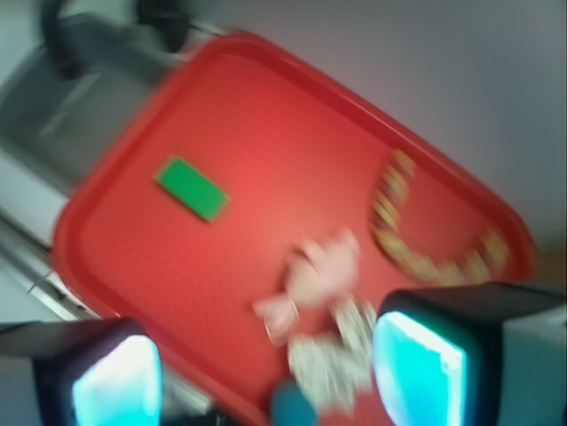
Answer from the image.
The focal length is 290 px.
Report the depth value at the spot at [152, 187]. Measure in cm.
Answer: 25.7 cm
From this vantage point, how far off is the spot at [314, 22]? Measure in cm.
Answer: 25.5 cm
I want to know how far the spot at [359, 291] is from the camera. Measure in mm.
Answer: 259 mm
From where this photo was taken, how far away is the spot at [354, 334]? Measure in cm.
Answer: 22.9 cm
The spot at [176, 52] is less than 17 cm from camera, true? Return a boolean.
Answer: false
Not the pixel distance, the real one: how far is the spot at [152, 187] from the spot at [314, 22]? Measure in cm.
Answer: 20.8 cm
